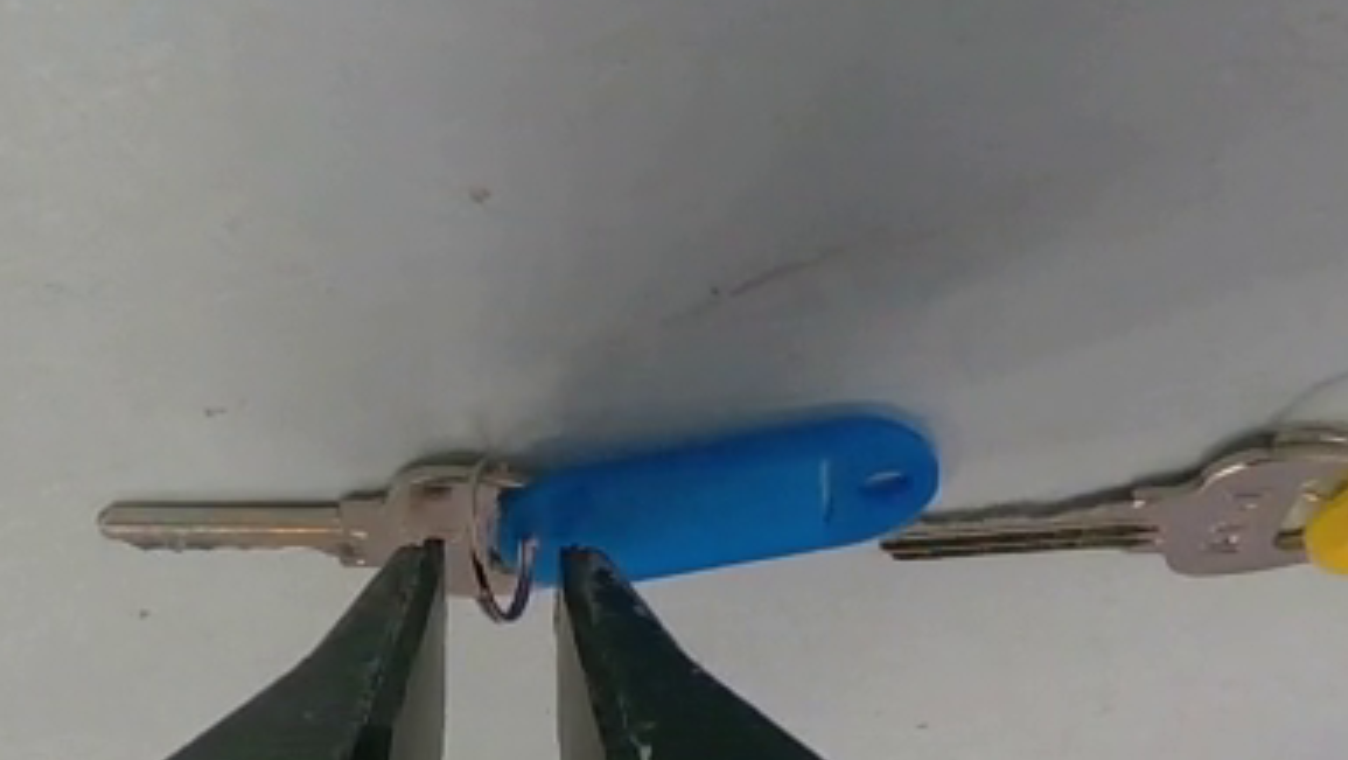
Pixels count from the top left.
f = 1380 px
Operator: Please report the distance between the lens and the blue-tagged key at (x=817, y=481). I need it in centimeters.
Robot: Around 14.6 centimeters
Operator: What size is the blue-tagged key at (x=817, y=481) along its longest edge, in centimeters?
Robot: Around 4.8 centimeters
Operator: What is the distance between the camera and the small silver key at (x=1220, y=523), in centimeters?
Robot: Around 15.4 centimeters
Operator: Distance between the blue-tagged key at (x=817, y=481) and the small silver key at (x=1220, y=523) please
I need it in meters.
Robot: Around 0.049 meters
